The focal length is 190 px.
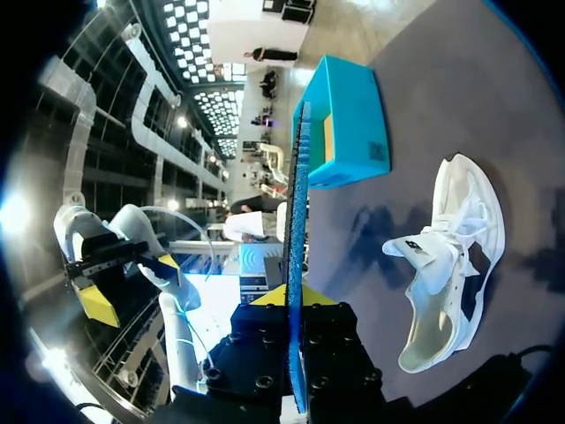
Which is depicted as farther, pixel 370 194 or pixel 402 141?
pixel 370 194

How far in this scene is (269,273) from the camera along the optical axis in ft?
8.896

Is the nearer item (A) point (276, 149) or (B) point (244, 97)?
(A) point (276, 149)

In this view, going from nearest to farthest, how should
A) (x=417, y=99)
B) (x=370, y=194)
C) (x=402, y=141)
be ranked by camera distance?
(x=417, y=99) → (x=402, y=141) → (x=370, y=194)

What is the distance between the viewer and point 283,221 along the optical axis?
1833 mm

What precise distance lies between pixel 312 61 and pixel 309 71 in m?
0.269

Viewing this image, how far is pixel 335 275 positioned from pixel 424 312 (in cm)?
46.7

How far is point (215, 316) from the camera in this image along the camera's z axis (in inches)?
63.13

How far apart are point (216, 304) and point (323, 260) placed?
1491 mm

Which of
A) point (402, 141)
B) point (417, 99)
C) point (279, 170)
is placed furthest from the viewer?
point (279, 170)

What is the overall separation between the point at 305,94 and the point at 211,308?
1969mm

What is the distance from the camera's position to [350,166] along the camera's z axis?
345 mm

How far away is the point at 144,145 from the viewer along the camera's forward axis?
3943mm

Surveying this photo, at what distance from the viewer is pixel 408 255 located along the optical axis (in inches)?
5.06

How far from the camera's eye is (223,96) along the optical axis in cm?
576.1

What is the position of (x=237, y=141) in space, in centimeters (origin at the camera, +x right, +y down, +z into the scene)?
(-224.5, -292.6, 654.5)

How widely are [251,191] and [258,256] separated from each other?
422.5cm

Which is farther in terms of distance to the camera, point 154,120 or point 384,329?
point 154,120

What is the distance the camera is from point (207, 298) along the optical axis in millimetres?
1656

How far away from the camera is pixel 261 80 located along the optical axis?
5.428 meters

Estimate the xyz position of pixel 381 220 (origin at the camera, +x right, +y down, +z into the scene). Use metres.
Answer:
(0.201, 0.007, 0.397)

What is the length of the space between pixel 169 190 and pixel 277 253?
17.594 feet

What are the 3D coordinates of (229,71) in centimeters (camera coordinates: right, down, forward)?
(-236.0, -520.5, 484.0)
